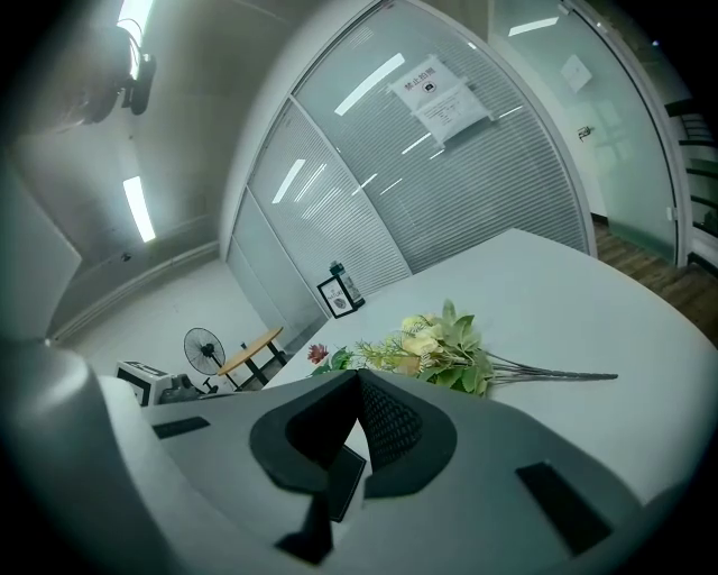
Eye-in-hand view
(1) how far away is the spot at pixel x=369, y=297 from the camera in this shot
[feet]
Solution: 3.0
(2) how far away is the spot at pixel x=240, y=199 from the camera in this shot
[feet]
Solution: 5.8
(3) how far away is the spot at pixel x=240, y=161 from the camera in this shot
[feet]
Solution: 4.8
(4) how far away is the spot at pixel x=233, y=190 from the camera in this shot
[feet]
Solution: 5.8
